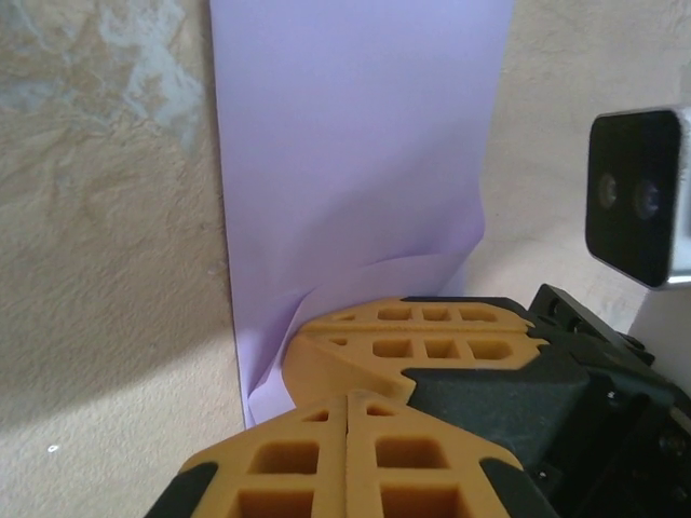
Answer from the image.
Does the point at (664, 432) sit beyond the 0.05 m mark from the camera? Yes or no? yes
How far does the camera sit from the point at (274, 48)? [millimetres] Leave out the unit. 82
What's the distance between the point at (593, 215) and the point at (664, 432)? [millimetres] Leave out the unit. 58
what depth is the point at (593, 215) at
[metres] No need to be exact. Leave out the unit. 0.12
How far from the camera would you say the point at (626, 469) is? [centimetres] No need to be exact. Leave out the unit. 10
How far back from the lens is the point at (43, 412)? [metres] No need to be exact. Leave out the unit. 0.08
